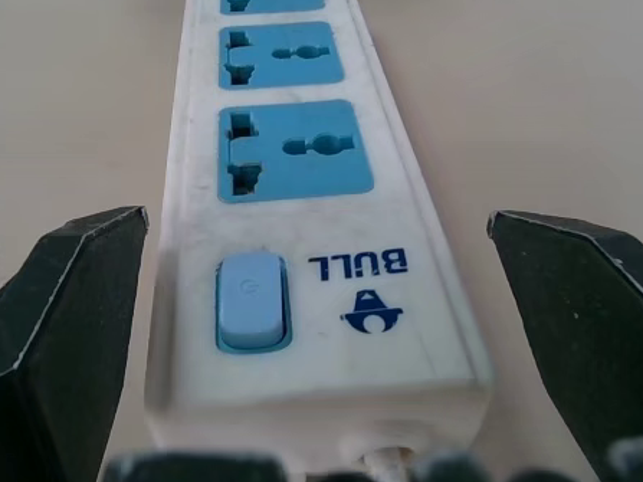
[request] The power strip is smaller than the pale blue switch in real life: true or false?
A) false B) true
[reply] A
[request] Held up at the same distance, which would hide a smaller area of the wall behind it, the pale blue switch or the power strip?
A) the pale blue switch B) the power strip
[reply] A
